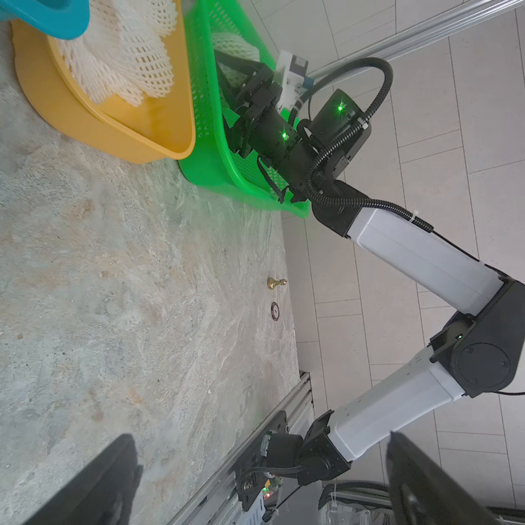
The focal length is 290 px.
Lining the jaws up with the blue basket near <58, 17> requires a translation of 11.3 centimeters to the left and 13.5 centimeters up.
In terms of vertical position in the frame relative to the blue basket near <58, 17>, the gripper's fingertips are further down.
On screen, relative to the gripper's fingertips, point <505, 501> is lower.
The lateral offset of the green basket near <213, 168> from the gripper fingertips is 6.4 centimeters to the left.
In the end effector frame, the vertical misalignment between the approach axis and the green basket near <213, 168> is 3.4 centimeters up.
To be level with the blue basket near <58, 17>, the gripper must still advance 14.4 centimeters.
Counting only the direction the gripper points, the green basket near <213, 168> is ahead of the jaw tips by 32.3 centimeters.
